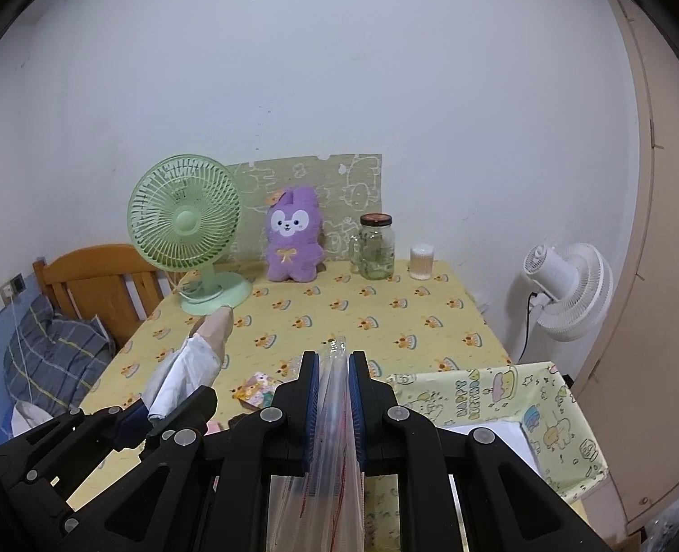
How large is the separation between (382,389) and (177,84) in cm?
83.3

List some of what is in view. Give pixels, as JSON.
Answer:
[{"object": "clear plastic bag", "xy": [333, 432]}]

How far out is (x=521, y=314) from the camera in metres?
0.820

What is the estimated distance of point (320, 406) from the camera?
10.3 centimetres

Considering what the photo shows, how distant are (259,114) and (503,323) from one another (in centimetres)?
97.6

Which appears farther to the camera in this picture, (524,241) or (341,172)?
(524,241)

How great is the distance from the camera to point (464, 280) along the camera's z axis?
2.514ft

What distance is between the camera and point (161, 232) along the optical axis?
1.315 ft

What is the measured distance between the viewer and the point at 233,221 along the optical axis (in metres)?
0.482

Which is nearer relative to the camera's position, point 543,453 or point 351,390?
point 351,390

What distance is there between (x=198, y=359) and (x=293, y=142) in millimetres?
606

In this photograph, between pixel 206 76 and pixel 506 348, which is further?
pixel 506 348

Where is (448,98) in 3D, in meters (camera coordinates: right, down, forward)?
(0.275, -0.448, 0.554)

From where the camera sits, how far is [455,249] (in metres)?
0.727

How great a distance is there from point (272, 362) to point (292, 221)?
33.4 cm

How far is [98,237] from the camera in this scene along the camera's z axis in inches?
27.12

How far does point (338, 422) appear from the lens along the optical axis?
0.098m

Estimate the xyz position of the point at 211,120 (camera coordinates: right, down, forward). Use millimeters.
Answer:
(-321, -404, 577)
